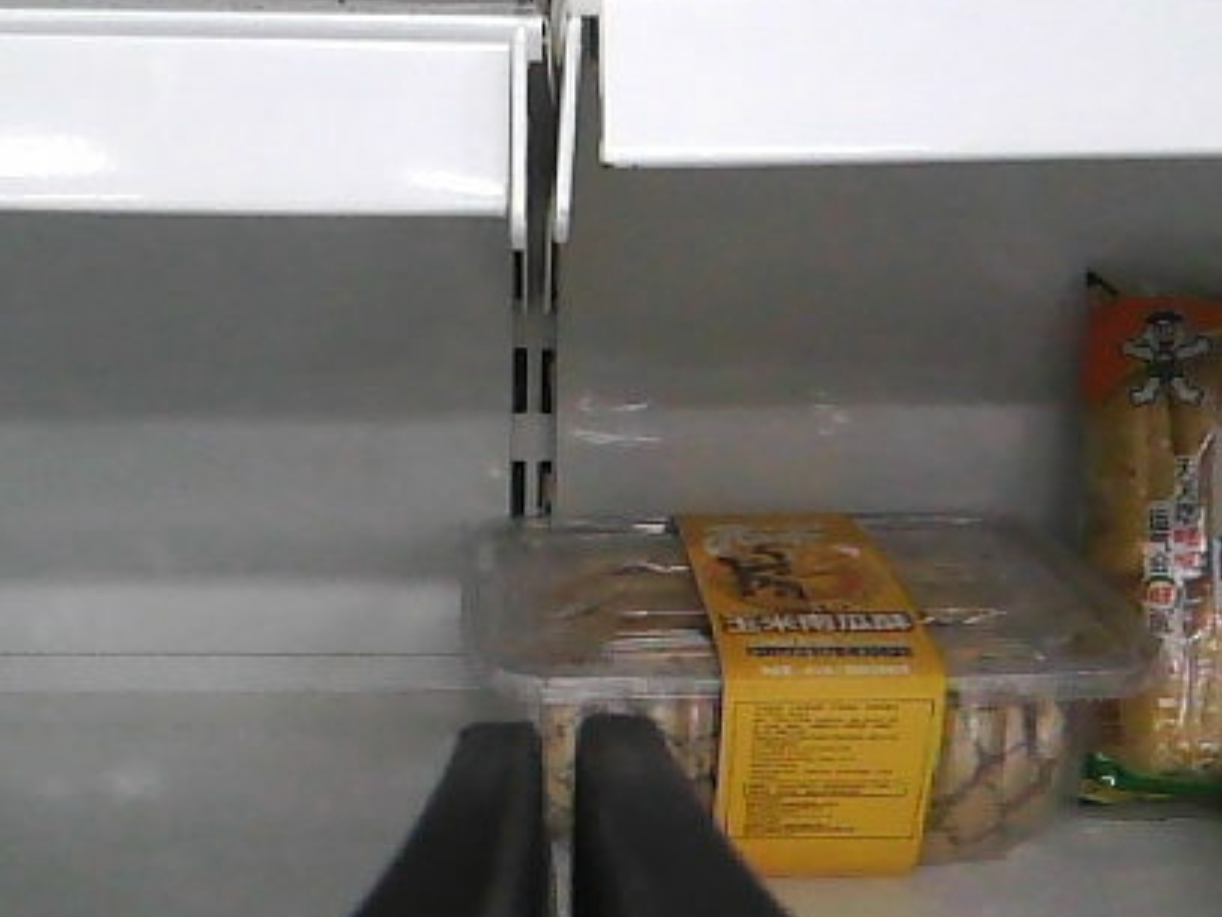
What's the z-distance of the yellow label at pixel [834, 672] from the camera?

About 48.8 centimeters.

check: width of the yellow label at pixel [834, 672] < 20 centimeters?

yes

